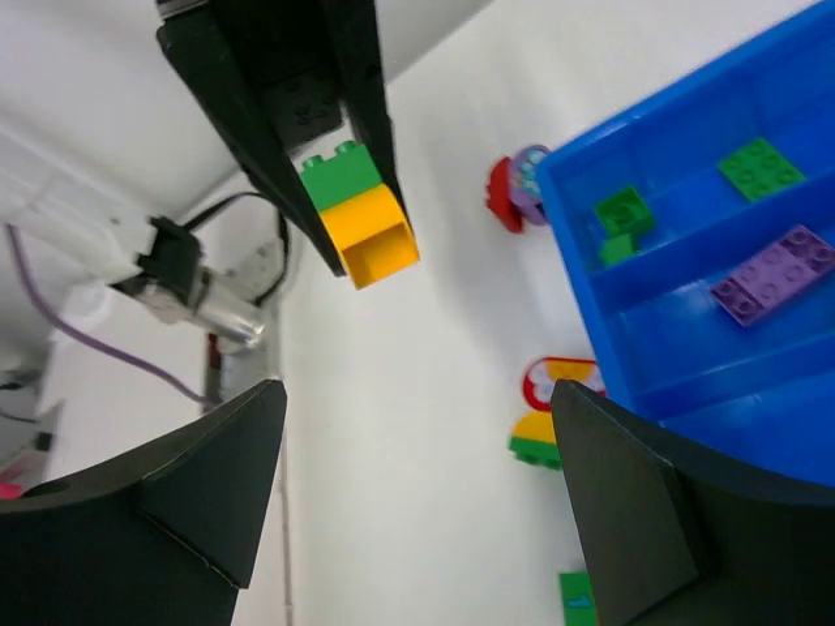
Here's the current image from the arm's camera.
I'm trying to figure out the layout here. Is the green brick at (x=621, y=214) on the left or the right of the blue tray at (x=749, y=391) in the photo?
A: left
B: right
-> A
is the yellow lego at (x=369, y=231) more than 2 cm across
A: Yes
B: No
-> A
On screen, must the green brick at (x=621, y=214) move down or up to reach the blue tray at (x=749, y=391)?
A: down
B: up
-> A
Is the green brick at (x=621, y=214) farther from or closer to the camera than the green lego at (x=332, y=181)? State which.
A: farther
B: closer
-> A
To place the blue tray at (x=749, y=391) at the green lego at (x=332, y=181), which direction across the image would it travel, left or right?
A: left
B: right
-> A
